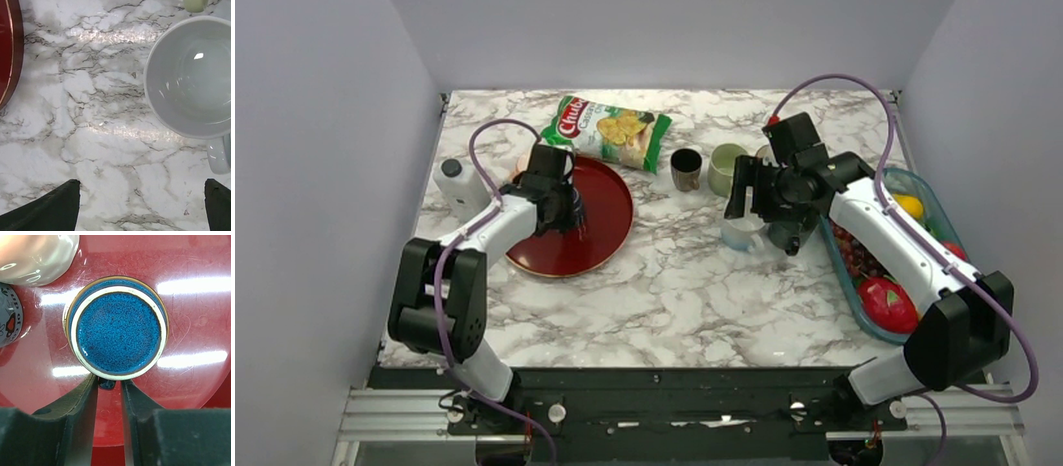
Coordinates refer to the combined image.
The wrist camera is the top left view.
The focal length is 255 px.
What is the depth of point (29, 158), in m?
0.381
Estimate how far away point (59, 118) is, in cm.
34.1
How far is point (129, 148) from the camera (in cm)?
32.4
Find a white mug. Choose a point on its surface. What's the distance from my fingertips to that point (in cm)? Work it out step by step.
Where the fingertips would meet: pixel (141, 185), depth ≈ 14.9 cm
White mug: pixel (203, 76), depth ≈ 26.7 cm
Ahead = object depth − fingertip depth = 26.7 − 14.9 = 11.8 cm
Right of the fingertips ≈ 6.0 cm
Down from the fingertips ≈ -9.8 cm
Distance = √(ahead² + right² + down²) = √(11.8² + 6.0² + (-9.8)²) = 16.5 cm
